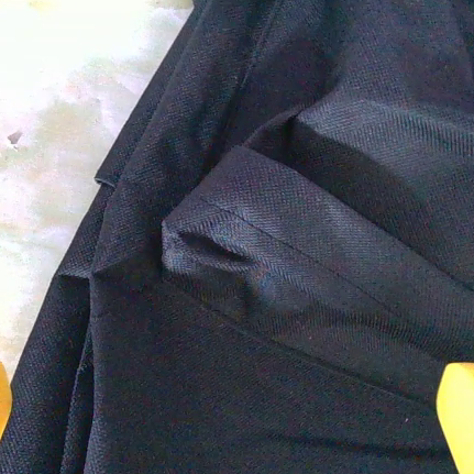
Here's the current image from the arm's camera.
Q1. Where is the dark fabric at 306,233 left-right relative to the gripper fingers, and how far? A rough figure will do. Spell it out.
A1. Right three centimetres

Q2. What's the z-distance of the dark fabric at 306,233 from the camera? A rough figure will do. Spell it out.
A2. Sixteen centimetres

